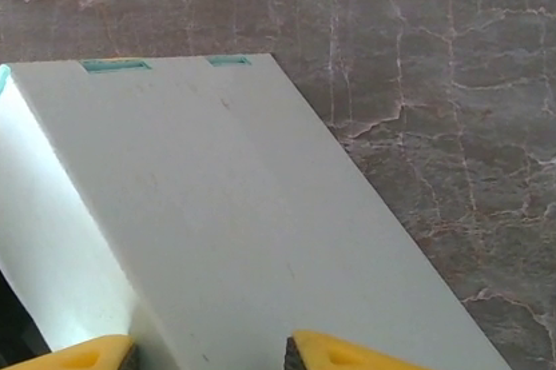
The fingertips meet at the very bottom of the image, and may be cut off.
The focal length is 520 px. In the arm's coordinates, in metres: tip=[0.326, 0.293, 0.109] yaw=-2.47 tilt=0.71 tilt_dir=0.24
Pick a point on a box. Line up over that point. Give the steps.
Box: at (219, 190)
Spot straight below the gripper: (214, 355)
Offset right in the image: about -0.016 m
Offset up in the image: about 0.024 m
Image right, in the arm's axes = (cos(yaw), sin(yaw)) = (cos(-2.47), sin(-2.47)) = (-0.783, -0.622)
Image up, in the arm's axes = (-sin(yaw), cos(yaw)) = (0.622, -0.783)
Move = offset right * image right + offset up * image up = -0.016 * (-0.783, -0.622) + 0.024 * (0.622, -0.783) = (0.027, -0.009) m
Target = tip + move = (0.326, 0.293) + (0.027, -0.009) = (0.353, 0.284) m
Length of the move = sqrt(0.027^2 + (-0.009)^2) = 0.028 m
Lined up to begin with (within 0.02 m)? 0.028 >= 0.02, so no
